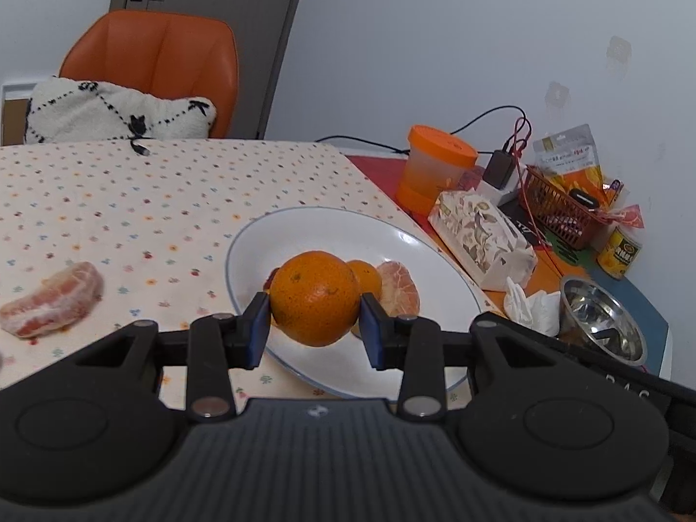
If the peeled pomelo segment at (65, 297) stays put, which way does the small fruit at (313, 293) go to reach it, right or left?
left
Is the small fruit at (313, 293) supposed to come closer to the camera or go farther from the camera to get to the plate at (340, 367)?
farther
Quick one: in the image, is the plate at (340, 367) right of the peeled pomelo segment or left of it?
right
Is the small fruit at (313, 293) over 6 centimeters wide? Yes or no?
no
